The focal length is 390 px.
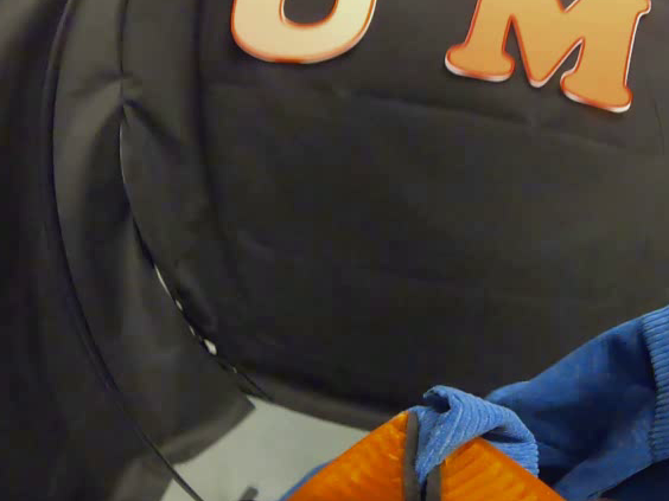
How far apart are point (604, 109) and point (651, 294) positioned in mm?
495

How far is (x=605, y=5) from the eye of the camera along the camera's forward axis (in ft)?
1.309

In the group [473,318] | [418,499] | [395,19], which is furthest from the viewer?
[473,318]

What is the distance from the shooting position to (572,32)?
1.484 feet

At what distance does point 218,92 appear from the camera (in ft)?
2.085

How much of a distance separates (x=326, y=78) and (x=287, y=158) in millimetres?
176

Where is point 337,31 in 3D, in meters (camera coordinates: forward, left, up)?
(0.527, 0.017, 0.403)

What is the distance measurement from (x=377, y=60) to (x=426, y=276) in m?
0.455

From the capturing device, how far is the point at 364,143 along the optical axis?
24.61 inches

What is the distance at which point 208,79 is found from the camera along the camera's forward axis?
625 mm

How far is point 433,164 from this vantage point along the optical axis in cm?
61.5

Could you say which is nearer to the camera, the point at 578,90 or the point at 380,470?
the point at 380,470

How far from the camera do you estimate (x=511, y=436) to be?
11.0 centimetres

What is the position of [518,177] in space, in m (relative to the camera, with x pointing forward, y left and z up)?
(0.592, -0.317, 0.147)

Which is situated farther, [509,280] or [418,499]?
[509,280]

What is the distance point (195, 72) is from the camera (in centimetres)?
62.2

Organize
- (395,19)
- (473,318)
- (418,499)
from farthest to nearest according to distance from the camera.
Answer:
(473,318), (395,19), (418,499)

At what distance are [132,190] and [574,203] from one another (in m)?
0.891

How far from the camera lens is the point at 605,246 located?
611 mm

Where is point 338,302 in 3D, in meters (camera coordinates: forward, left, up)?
(0.775, -0.006, -0.121)

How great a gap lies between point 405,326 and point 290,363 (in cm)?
31.2

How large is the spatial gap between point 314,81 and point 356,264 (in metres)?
0.392

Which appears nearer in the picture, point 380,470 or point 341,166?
point 380,470
